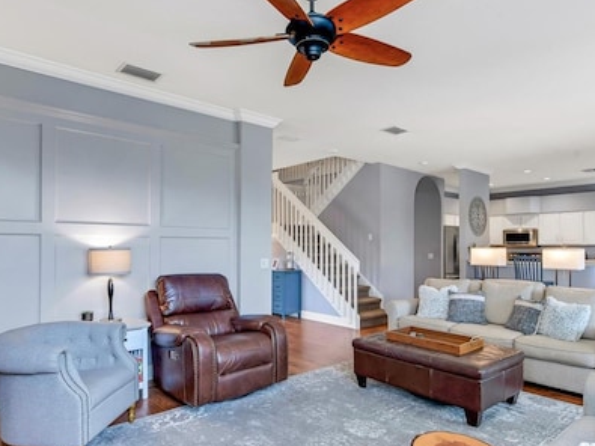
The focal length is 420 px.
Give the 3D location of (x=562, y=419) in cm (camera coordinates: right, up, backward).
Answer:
(194, -144, -302)

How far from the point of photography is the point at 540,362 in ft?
12.1

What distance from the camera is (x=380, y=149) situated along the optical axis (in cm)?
626

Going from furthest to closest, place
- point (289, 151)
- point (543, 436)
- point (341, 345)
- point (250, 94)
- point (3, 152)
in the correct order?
1. point (289, 151)
2. point (341, 345)
3. point (250, 94)
4. point (3, 152)
5. point (543, 436)

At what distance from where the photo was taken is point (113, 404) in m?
2.59

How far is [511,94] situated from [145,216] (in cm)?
361

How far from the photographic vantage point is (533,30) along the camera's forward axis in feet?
9.42

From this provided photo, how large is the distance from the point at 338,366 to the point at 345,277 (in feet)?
7.62

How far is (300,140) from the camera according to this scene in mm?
5835

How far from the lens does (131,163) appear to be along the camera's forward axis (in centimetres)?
393

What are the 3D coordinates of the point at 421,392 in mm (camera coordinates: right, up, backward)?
(954, -1314, -3194)

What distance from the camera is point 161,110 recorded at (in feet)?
13.7

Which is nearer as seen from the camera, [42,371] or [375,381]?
[42,371]

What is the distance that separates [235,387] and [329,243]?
3.73 m

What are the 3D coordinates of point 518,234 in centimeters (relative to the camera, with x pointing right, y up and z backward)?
(477, -27, -912)

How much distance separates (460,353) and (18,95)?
13.0 feet

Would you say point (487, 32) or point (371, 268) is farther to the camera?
point (371, 268)

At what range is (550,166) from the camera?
751 centimetres

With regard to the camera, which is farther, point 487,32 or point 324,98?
point 324,98

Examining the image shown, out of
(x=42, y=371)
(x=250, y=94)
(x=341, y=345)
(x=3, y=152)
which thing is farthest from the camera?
(x=341, y=345)

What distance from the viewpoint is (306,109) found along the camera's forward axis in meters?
4.51

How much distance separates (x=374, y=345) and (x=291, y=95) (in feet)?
8.00

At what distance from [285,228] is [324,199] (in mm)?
984
